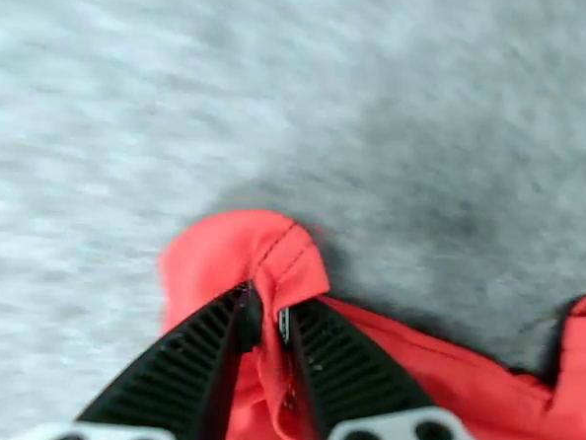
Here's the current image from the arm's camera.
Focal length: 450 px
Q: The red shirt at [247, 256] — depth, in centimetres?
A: approx. 12.7 cm
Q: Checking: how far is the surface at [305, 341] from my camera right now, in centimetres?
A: approx. 10.3 cm
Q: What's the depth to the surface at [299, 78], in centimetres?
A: approx. 11.3 cm
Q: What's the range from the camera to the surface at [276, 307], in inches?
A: approx. 4.8 in
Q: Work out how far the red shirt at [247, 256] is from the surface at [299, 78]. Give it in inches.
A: approx. 2.0 in
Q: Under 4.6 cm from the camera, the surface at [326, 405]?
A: no
